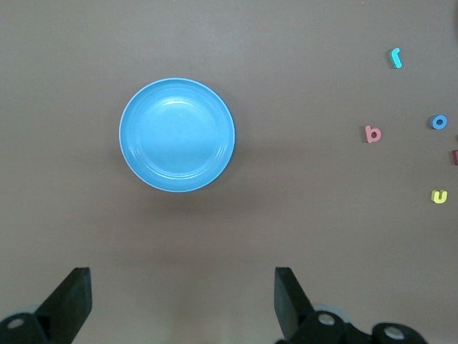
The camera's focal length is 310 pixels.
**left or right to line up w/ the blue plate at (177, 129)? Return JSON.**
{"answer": "left"}

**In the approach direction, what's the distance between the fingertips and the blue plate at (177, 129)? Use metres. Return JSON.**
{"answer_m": 0.387}

